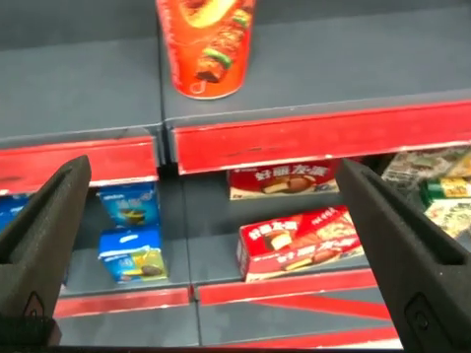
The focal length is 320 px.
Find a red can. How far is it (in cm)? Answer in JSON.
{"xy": [209, 44], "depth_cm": 25.0}
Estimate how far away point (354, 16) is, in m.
0.360
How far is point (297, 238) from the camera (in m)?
0.524
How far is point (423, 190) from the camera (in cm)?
53.3
